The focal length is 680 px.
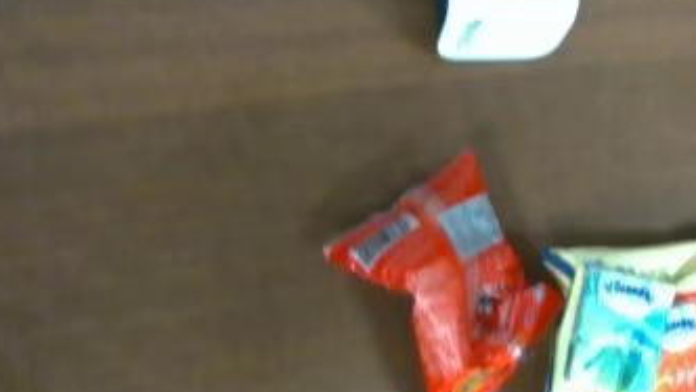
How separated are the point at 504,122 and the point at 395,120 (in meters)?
0.079

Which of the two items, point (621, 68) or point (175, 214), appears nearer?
point (175, 214)

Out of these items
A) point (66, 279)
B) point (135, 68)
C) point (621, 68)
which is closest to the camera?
point (66, 279)

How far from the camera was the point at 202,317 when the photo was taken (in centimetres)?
43.0

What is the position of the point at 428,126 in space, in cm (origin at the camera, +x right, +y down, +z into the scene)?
(5.7, -4.8, 47.3)

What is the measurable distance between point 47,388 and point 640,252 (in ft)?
1.228

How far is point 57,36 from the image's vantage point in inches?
17.99

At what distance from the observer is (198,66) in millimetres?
463

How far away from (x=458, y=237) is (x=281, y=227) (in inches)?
4.54

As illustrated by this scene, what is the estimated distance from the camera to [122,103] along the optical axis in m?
0.453

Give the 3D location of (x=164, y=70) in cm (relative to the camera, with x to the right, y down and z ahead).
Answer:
(-11.3, -7.9, 46.0)

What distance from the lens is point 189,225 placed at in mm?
442

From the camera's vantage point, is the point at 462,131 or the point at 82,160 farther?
the point at 462,131

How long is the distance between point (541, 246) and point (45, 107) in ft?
1.077

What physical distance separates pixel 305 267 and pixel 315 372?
6.6cm

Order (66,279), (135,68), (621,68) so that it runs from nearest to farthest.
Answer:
(66,279), (135,68), (621,68)

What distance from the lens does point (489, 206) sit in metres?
0.424

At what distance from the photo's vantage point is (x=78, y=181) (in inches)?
17.32

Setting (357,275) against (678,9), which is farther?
(678,9)

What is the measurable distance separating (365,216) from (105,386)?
0.184 metres

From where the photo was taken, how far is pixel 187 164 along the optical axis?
449 mm

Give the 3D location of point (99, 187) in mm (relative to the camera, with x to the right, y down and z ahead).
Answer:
(-147, -4, 440)

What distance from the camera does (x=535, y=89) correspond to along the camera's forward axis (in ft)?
1.606
